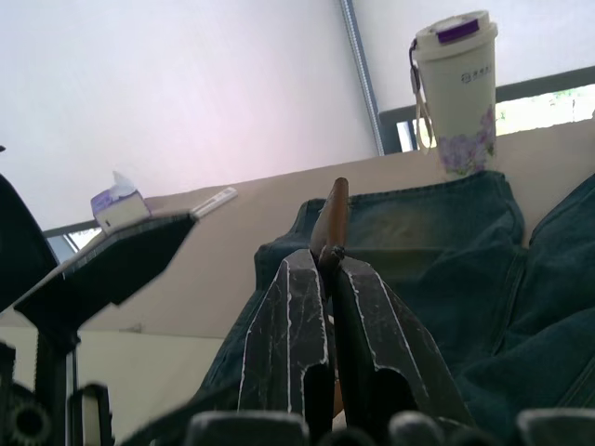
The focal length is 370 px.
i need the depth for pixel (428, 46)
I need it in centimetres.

40.4 cm.

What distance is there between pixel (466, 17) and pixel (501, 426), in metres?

Just about 0.397 m.

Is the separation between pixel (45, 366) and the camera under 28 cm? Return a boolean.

true

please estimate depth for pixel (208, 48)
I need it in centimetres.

I'd estimate 81.1 cm.

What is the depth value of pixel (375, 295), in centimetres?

It's about 7.3 cm away.

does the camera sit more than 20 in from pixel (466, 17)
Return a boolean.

false

